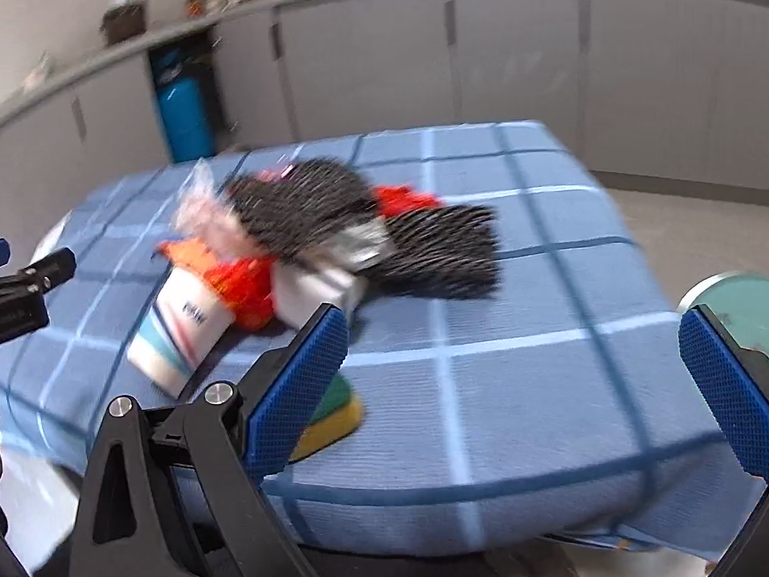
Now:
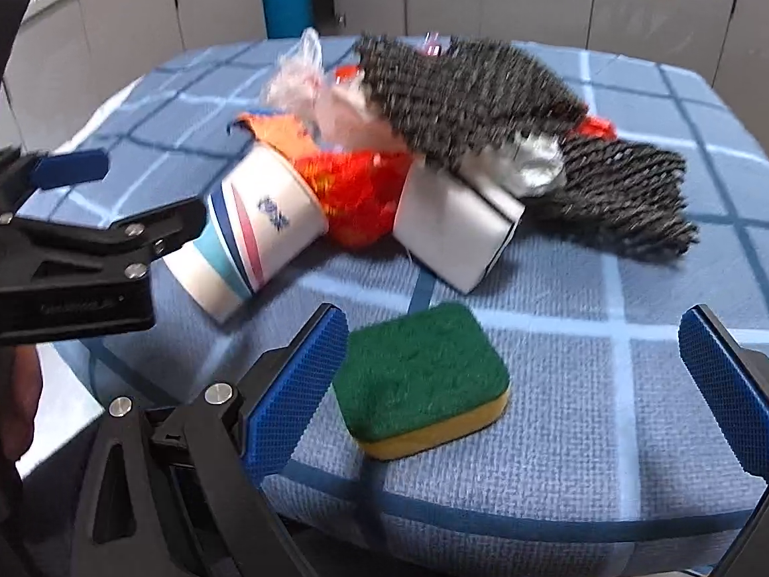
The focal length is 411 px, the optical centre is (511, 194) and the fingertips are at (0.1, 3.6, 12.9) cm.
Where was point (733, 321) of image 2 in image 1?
[544, 327]
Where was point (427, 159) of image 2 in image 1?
[281, 258]
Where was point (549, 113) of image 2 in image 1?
[358, 208]
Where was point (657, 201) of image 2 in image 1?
[472, 250]
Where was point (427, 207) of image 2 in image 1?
[289, 291]
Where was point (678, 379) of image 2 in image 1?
[491, 379]
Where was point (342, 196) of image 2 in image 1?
[237, 293]
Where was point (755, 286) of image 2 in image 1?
[563, 296]
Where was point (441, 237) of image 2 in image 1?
[304, 309]
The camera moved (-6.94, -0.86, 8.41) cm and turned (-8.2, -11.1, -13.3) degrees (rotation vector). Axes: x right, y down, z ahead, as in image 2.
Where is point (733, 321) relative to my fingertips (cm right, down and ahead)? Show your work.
Match in image 1: (544, 327)
Lens distortion: too large to triangulate
Estimated depth: about 20.4 cm
Right of the camera: about 12.8 cm
Down from the camera: about 7.3 cm
Offset = (right, down, depth) - fingertips = (12.8, 7.3, 20.4) - (0.1, 3.6, 12.9) = (12.7, 3.7, 7.5) cm
Between the fingers? no
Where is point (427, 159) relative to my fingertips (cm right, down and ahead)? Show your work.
Match in image 1: (281, 258)
Lens distortion: too large to triangulate
Estimated depth: about 18.4 cm
Right of the camera = (x - centre x) * depth / focal length = (427 - 511) * 18.4 / 411 = -3.8 cm
Down from the camera = (y - centre y) * depth / focal length = (159 - 194) * 18.4 / 411 = -1.6 cm
Offset = (right, down, depth) - fingertips = (-3.8, -1.6, 18.4) - (0.1, 3.6, 12.9) = (-3.9, -5.2, 5.5) cm
Between the fingers? no
